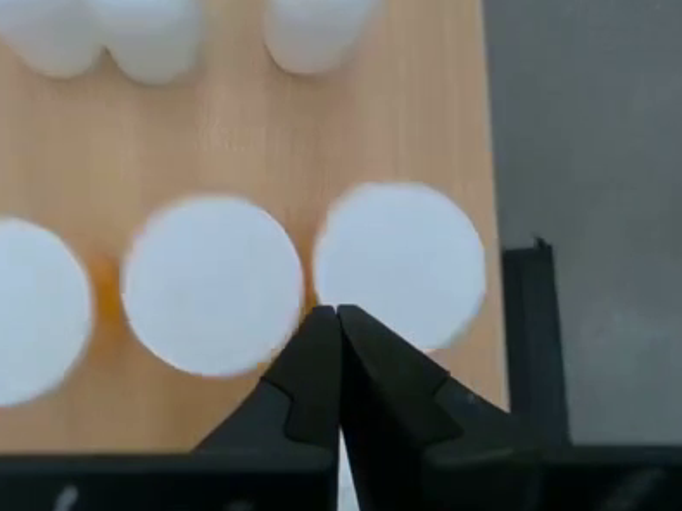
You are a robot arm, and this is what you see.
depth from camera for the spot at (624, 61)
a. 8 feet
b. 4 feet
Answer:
b. 4 feet
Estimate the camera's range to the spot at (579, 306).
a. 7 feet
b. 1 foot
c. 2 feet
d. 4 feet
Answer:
d. 4 feet
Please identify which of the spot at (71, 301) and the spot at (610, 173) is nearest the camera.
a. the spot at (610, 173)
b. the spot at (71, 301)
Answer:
b. the spot at (71, 301)
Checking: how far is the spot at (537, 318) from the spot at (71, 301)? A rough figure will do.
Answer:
2 feet
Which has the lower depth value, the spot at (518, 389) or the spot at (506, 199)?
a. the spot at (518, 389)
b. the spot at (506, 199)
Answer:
a. the spot at (518, 389)
